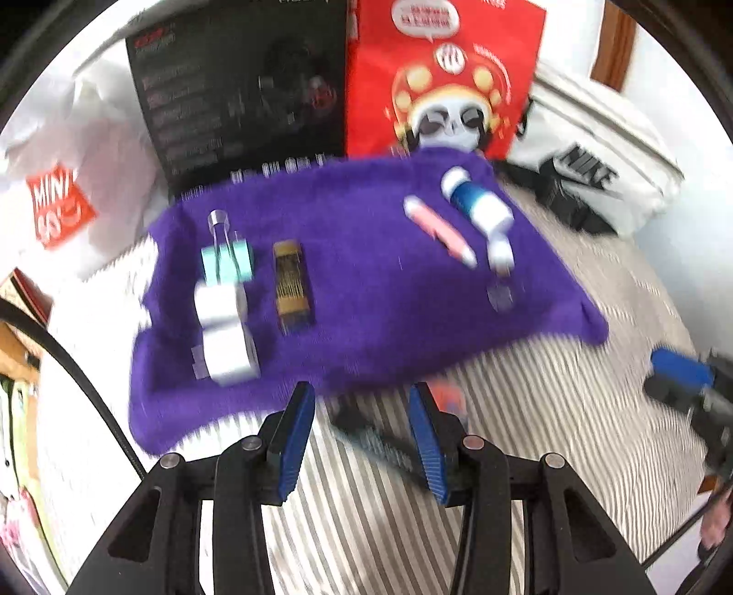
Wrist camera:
State how much farther from the camera the surface at (558, 310) is than the surface at (322, 551). In centimetres, please. Answer in JSON.
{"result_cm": 4.7}
From where this photo was taken, how far away is the teal binder clip at (227, 261) (centimetres)? Answer in JSON.
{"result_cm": 20.3}
From the camera, how far is the white roll at (220, 302) (centimetres)? Answer in JSON.
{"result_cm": 17.2}
Say the depth of the black-and-gold bar at (292, 286). In centimetres, please. Answer in JSON.
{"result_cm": 19.8}
Depth reading at the surface at (195, 139) (centimetres)? Answer in JSON.
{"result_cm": 20.4}
How far does the white cube at (229, 357) sit from the surface at (342, 475) (centimetres)? Answer in JSON.
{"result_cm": 9.8}
Distance of the surface at (345, 469) from camera < 10 cm? Answer in JSON.
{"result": false}
